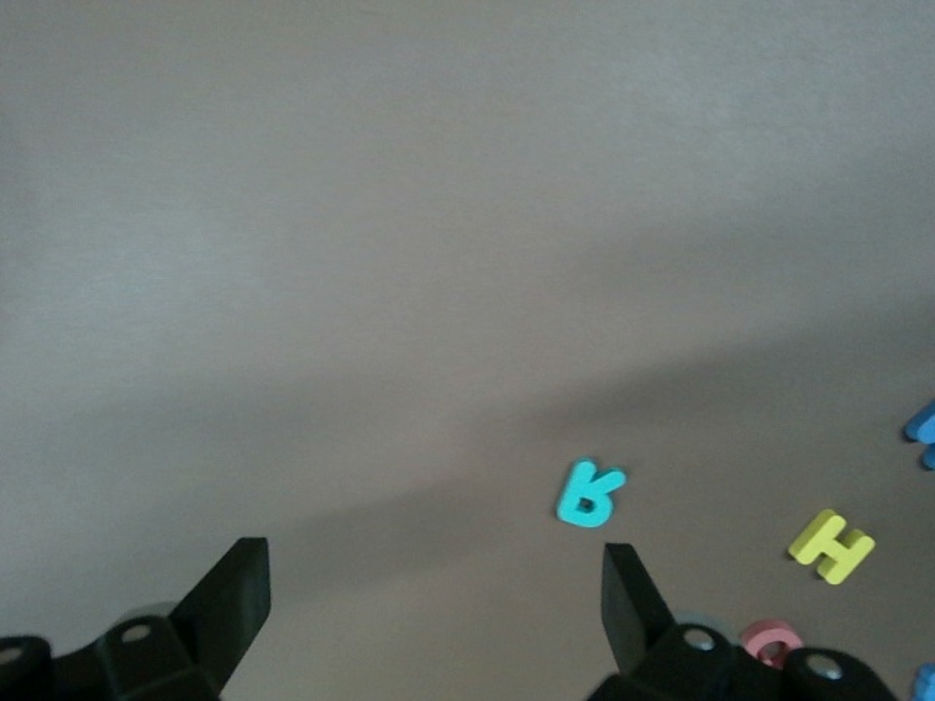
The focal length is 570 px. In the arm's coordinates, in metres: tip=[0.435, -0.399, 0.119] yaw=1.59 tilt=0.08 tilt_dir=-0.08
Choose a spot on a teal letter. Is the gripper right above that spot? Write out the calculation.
Teal letter: pixel (586, 504)
Spot straight below the gripper: (453, 437)
Error right in the image ~ 0.069 m
Error up in the image ~ -0.038 m
Image right, in the arm's axes = (cos(yaw), sin(yaw)) = (cos(1.59), sin(1.59)) = (-0.019, 1.000)
Image up, in the arm's axes = (-sin(yaw), cos(yaw)) = (-1.000, -0.019)
Move = error right * image right + error up * image up = 0.069 * (-0.019, 1.000) + (-0.038) * (-1.000, -0.019) = (0.037, 0.070) m
New position = tip + move = (0.435, -0.399) + (0.037, 0.070) = (0.472, -0.329) m
Distance to move = sqrt(0.037**2 + 0.070**2) = 0.079 m
Lined up (within 0.02 m)? 0.079 >= 0.02, so no
